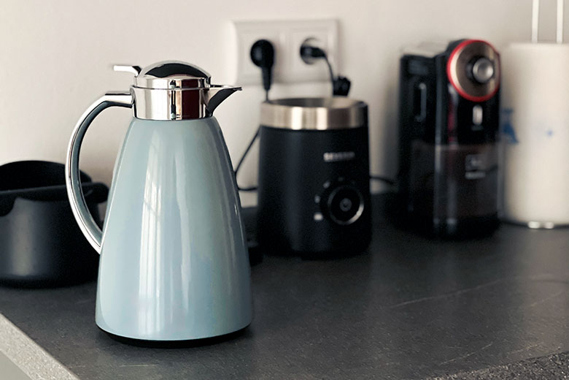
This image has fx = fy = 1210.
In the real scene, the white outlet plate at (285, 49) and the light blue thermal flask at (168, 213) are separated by 0.48 m, point to point.
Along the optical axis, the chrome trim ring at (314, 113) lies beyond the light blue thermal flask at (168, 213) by 0.27 m.
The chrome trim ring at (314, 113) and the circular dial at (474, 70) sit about 0.23 m from each other.
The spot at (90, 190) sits 1.39 m from the camera.
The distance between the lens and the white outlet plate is 1.60 m.
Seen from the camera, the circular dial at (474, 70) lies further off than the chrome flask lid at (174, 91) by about 0.36 m.
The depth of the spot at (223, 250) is 1.20 m.
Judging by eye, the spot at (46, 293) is 1.35 m from the camera.
